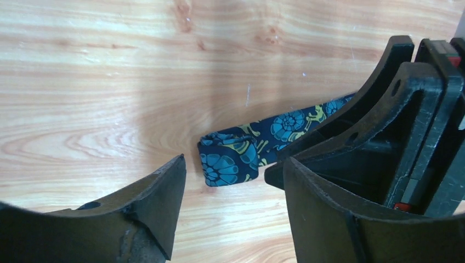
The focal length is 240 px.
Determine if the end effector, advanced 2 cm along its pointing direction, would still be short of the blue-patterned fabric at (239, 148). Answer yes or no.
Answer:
Yes
